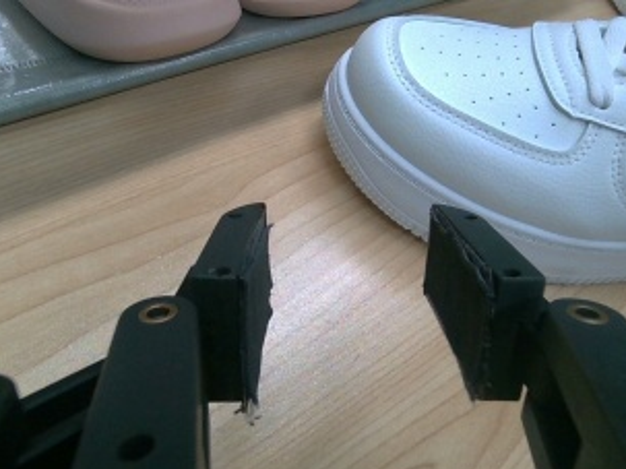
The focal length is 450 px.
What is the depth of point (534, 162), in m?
0.16
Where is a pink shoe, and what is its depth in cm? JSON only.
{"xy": [118, 29], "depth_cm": 18.3}
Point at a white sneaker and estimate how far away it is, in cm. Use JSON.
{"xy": [571, 129], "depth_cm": 16.4}
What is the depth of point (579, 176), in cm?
16.5
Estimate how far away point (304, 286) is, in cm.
17.1
